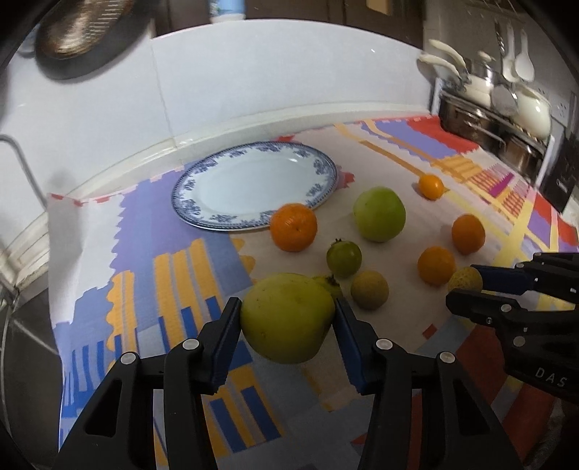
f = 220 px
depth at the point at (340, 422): 3.9 in
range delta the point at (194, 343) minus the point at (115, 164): -7.8 in
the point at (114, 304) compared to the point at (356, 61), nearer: the point at (114, 304)
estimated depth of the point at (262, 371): 5.0 in
